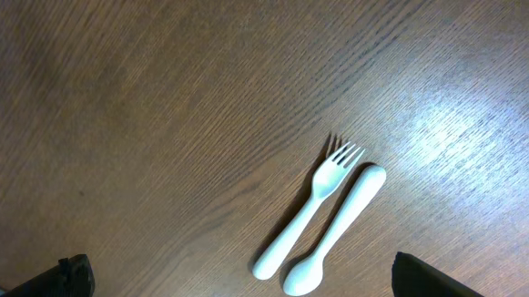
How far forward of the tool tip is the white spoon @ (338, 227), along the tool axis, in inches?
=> 6.0
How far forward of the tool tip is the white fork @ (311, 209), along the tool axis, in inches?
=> 5.9
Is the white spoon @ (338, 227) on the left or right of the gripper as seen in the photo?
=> right
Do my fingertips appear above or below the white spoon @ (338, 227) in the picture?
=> below
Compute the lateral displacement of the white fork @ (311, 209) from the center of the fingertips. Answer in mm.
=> right 68
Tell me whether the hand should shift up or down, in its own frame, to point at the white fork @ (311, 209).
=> down
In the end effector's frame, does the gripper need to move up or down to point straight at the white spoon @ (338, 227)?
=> down
